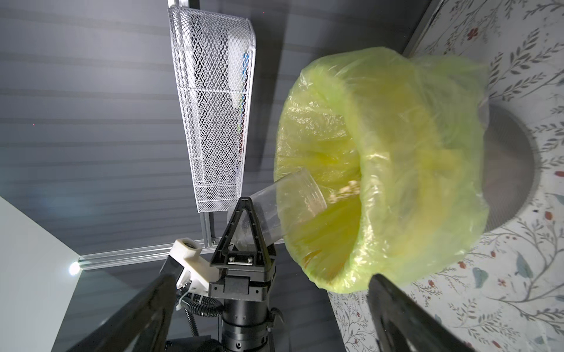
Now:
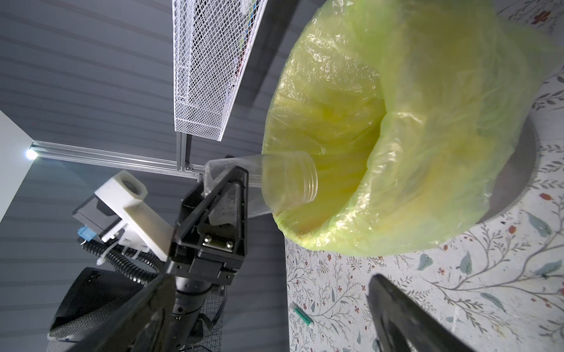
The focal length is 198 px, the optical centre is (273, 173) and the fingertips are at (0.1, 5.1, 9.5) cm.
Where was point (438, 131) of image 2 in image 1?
[405, 158]
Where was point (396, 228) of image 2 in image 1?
[410, 249]
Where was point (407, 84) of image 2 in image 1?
[366, 133]
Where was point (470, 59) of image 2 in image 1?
[406, 102]
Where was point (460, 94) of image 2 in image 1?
[410, 126]
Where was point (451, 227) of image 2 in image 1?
[464, 233]
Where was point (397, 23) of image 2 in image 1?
[344, 93]
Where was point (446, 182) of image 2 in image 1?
[435, 195]
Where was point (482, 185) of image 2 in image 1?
[471, 188]
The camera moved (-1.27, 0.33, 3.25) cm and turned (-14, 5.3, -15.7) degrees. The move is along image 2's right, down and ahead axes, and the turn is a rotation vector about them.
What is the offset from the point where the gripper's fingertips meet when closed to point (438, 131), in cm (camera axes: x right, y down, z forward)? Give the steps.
In image 1: (405, 158)
Lens distortion: small
With the camera's turn undone = (405, 158) rotated by (14, -5.3, 15.7) degrees = (389, 144)
Parallax in x = 389 - 438 = -49 px
Pixels from centre = 389 - 273 = 116 px
Depth = (focal length * move right - pixels from centre * move ahead) / parallax = (198 * (-1.27) - 116 * 3.25) / (-49) = (-251.46 - 377) / (-49) = -628.46 / (-49) = 12.8 cm
Right of the camera ~ 10.7 cm
Down from the camera ~ -2.5 cm
From the fingertips = (right, down, depth) - fingertips = (10.7, -2.5, 12.8) - (0.1, 5.1, 9.5) = (10.6, -7.6, 3.3) cm
Between the fingers? no
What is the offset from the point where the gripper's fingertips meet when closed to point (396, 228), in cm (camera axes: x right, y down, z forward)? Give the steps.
In image 1: (410, 249)
Lens distortion: small
With the camera's turn undone = (410, 249) rotated by (14, -5.3, 15.7) degrees = (360, 222)
Parallax in x = 360 - 396 = -36 px
Pixels from centre = 360 - 273 = 87 px
Depth = (focal length * move right - pixels from centre * move ahead) / parallax = (198 * (-1.27) - 87 * 3.25) / (-36) = (-251.46 - 282.75) / (-36) = -534.21 / (-36) = 14.8 cm
Right of the camera ~ 9.2 cm
Down from the camera ~ 3.9 cm
From the fingertips = (right, down, depth) - fingertips = (9.2, 3.9, 14.8) - (0.1, 5.1, 9.5) = (9.1, -1.2, 5.3) cm
Between the fingers? no
